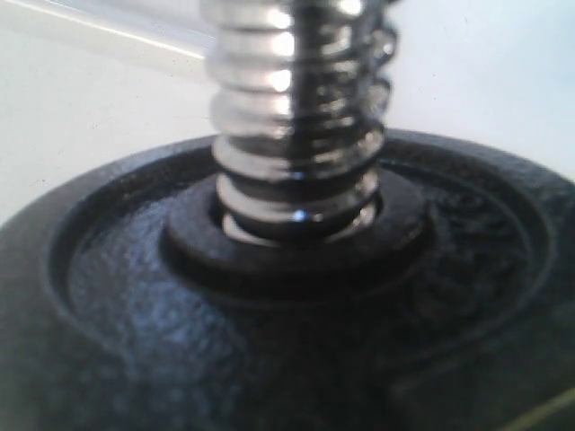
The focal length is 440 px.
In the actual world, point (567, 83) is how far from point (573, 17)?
~5.9 centimetres
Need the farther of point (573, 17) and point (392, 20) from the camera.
Point (573, 17)
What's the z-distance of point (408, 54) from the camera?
~30.2 centimetres
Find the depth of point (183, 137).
~25.4 centimetres
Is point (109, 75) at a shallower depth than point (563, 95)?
Yes
